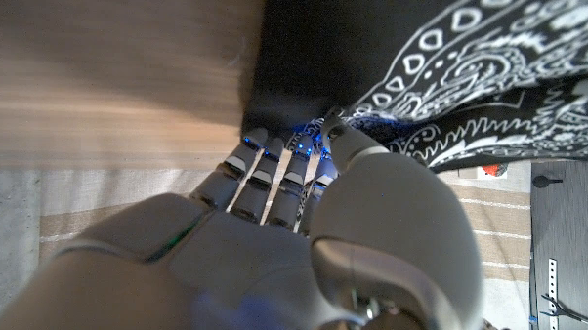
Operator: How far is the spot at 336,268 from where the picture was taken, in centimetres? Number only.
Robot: 5.3
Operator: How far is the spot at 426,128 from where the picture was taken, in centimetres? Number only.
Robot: 13.3
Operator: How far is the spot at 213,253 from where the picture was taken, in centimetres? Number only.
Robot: 6.2
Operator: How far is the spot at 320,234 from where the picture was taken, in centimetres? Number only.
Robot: 5.7
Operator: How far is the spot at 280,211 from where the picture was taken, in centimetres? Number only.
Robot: 11.0
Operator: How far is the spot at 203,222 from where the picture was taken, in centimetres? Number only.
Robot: 6.9
